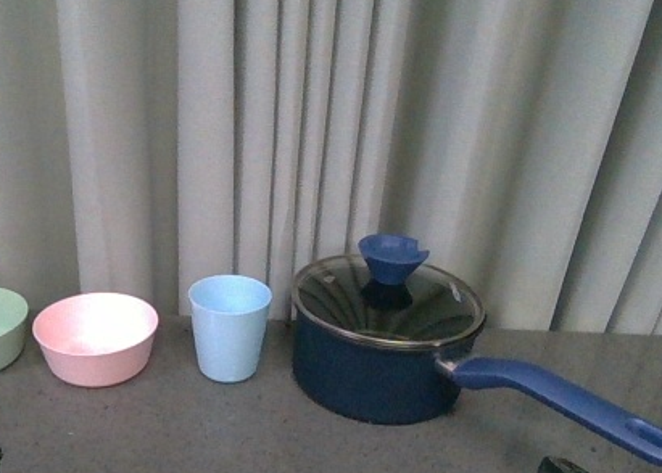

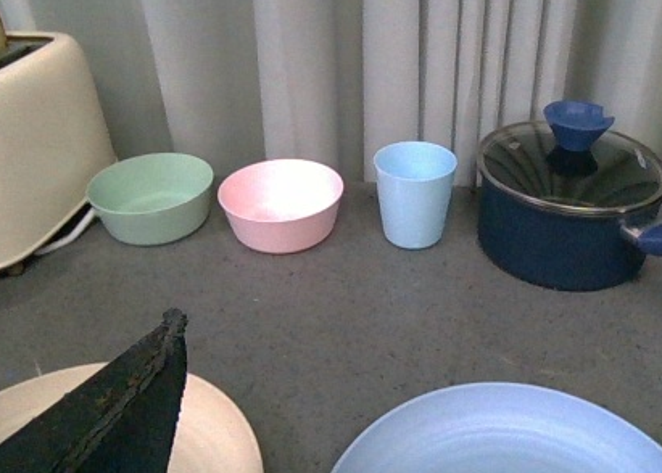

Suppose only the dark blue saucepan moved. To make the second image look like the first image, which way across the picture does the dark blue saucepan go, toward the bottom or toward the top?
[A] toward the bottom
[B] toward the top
A
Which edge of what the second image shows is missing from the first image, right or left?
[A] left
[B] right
A
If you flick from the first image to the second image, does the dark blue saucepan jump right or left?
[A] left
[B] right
B
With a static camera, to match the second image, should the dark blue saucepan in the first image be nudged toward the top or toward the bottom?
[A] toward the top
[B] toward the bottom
A
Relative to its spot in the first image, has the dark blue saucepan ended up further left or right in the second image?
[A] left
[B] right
B
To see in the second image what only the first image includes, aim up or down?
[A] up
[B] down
A
